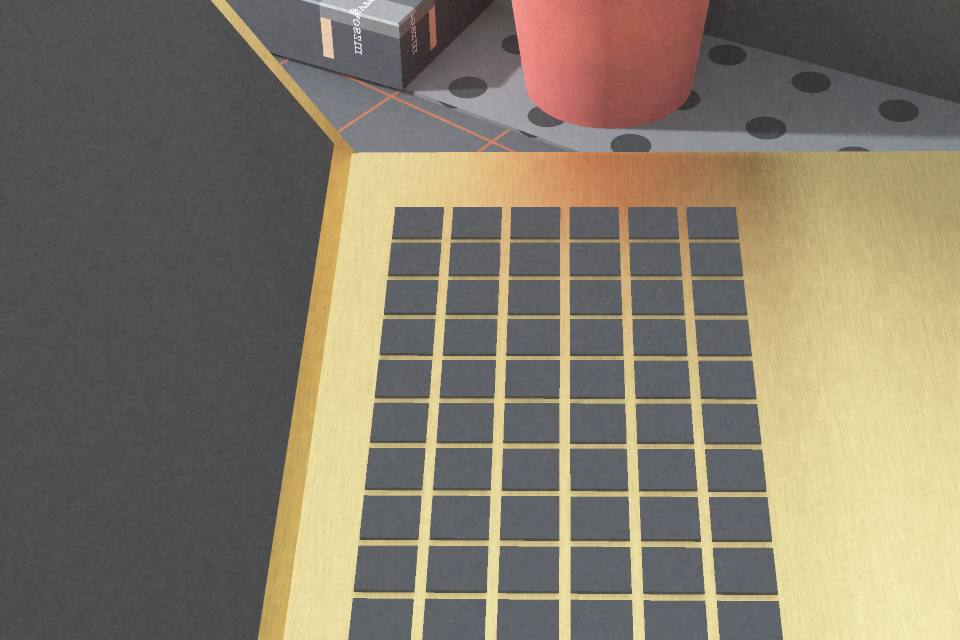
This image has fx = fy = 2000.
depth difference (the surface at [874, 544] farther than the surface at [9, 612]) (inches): 4.3
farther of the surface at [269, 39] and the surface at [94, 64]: surface at [269, 39]
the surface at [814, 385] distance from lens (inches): 23.0
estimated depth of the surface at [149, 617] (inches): 18.4
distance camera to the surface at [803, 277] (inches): 24.5
